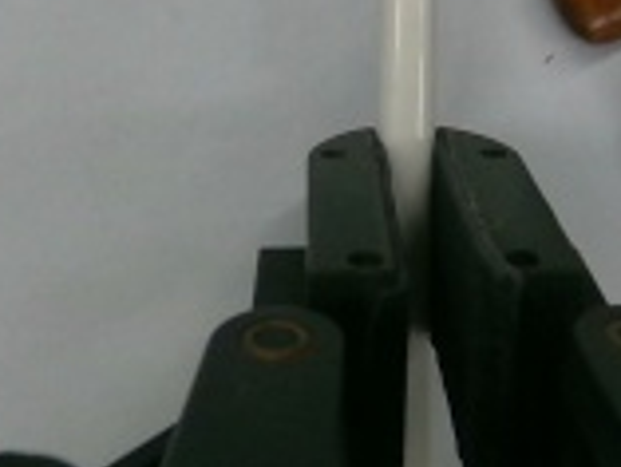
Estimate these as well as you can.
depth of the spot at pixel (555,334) Close to 7.4 cm.
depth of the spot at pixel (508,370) Close to 7.5 cm.
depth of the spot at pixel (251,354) Close to 6.9 cm.
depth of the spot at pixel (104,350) Close to 12.8 cm.
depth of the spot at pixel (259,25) Close to 11.8 cm.
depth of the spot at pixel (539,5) Close to 11.7 cm.
